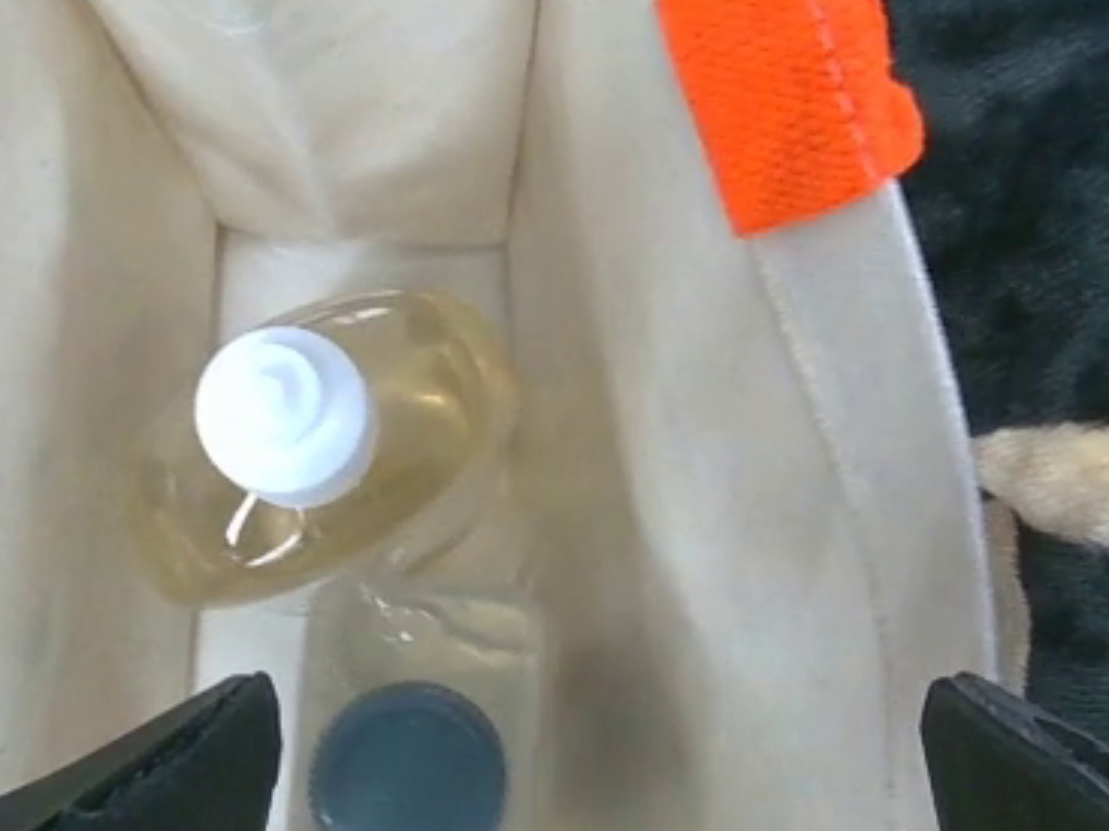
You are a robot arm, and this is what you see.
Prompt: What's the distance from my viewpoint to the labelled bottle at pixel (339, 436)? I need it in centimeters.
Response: ~20.7 centimeters

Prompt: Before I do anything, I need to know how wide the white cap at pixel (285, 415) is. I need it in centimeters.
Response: ~3.2 centimeters

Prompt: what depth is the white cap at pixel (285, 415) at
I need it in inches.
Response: ~8.0 inches

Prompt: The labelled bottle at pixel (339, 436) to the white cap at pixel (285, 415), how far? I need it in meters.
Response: ~0.010 meters

